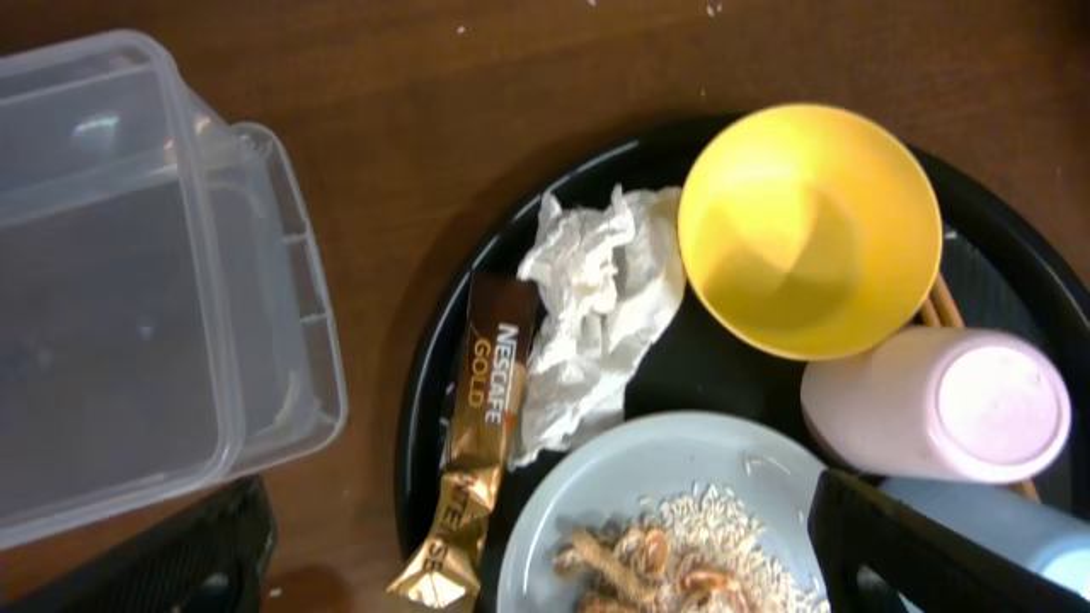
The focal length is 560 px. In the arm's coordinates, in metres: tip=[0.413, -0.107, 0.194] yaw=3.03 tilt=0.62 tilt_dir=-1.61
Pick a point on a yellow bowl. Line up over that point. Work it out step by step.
Yellow bowl: at (811, 223)
Going straight down, the gripper lands at: (561, 439)
Error right in the picture ≈ 0.132 m
Error up in the picture ≈ 0.112 m
Picture right, in the arm's axes = (cos(yaw), sin(yaw)) = (cos(3.03), sin(3.03)) = (-0.994, 0.111)
Picture up, in the arm's axes = (-sin(yaw), cos(yaw)) = (-0.111, -0.994)
Move = error right × picture right + error up × picture up = 0.132 × (-0.994, 0.111) + 0.112 × (-0.111, -0.994) = (-0.144, -0.097) m
New position = tip + move = (0.413, -0.107) + (-0.144, -0.097) = (0.269, -0.204) m
Distance to move = √((-0.144)² + (-0.097)²) = 0.174 m
Lined up before moving (within 0.02 m)? 0.174 ≥ 0.02, so no
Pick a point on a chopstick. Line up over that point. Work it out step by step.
Chopstick: at (940, 314)
Going straight down, the gripper lands at: (561, 439)
Error right in the picture ≈ 0.197 m
Error up in the picture ≈ 0.064 m
Picture right, in the arm's axes = (cos(yaw), sin(yaw)) = (cos(3.03), sin(3.03)) = (-0.994, 0.111)
Picture up, in the arm's axes = (-sin(yaw), cos(yaw)) = (-0.111, -0.994)
Move = error right × picture right + error up × picture up = 0.197 × (-0.994, 0.111) + 0.064 × (-0.111, -0.994) = (-0.203, -0.042) m
New position = tip + move = (0.413, -0.107) + (-0.203, -0.042) = (0.210, -0.149) m
Distance to move = √((-0.203)² + (-0.042)²) = 0.207 m
Lined up before moving (within 0.02 m)? 0.207 ≥ 0.02, so no
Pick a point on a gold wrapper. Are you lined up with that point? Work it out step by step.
Gold wrapper: at (436, 581)
Going straight down, the gripper lands at: (561, 439)
Error right in the picture ≈ -0.057 m
Error up in the picture ≈ -0.065 m
Picture right, in the arm's axes = (cos(yaw), sin(yaw)) = (cos(3.03), sin(3.03)) = (-0.994, 0.111)
Picture up, in the arm's axes = (-sin(yaw), cos(yaw)) = (-0.111, -0.994)
Move = error right × picture right + error up × picture up = -0.057 × (-0.994, 0.111) + (-0.065) × (-0.111, -0.994) = (0.064, 0.058) m
New position = tip + move = (0.413, -0.107) + (0.064, 0.058) = (0.477, -0.049) m
Distance to move = √(0.064² + 0.058²) = 0.086 m
Lined up (within 0.02 m)? 0.086 ≥ 0.02, so no
